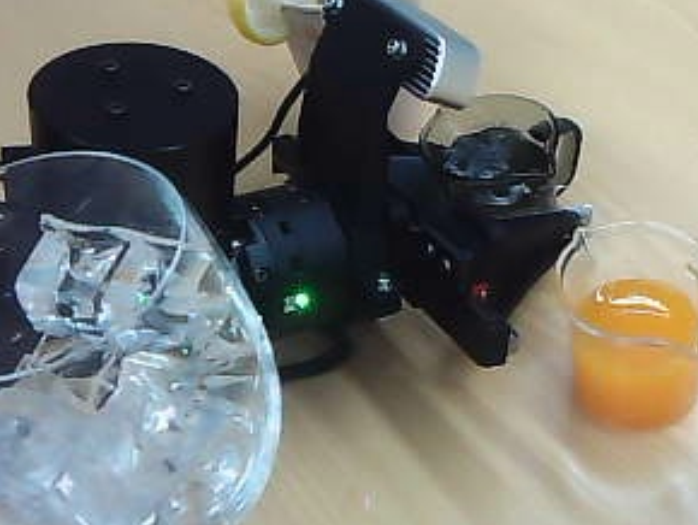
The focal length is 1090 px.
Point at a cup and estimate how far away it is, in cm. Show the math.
Position in the image: (643, 287)
Endpoints: (591, 418), (669, 227)
Apparent size = sqrt((669 - 591)^2 + (418 - 227)^2) = 206 px
Real size: about 7.9 cm
Depth = focal length * real size / apparent size = 1090 * 7.9 / 206 = 41.8 cm
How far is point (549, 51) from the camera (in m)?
0.593
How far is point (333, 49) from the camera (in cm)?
39.6
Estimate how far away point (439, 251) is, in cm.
40.0
